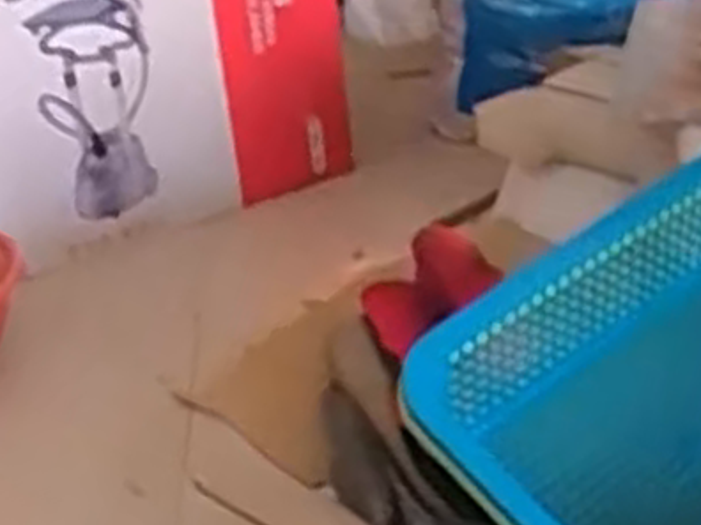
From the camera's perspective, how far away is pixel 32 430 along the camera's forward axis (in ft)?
3.486

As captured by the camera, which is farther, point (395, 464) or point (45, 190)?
point (45, 190)

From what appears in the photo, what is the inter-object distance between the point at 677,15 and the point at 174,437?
1.788 ft

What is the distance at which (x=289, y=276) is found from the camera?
118.1 cm

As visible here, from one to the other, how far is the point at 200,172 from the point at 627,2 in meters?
0.445

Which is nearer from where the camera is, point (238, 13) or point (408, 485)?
point (408, 485)

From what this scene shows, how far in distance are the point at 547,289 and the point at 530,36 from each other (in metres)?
0.700

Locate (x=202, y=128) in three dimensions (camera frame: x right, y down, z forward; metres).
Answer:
(-0.149, -0.136, 1.346)

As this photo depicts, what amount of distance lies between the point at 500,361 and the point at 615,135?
375mm

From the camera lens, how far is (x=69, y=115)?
49.23 inches

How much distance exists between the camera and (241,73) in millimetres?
1350

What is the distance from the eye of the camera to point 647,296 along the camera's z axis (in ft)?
2.469

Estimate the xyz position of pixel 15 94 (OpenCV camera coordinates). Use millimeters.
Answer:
(-314, -157, 1235)

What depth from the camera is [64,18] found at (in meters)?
1.217

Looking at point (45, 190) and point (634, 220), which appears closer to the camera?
point (634, 220)

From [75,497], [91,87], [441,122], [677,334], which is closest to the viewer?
[677,334]

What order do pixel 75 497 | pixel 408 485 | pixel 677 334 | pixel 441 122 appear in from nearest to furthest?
pixel 408 485
pixel 677 334
pixel 75 497
pixel 441 122

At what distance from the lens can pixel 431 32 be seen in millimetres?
1496

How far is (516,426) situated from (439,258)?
3.88 inches

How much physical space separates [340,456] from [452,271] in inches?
4.54

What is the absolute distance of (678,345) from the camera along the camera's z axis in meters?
0.763

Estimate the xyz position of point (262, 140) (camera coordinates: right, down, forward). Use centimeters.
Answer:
(-9.1, -12.6, 138.5)

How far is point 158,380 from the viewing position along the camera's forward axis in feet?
3.496
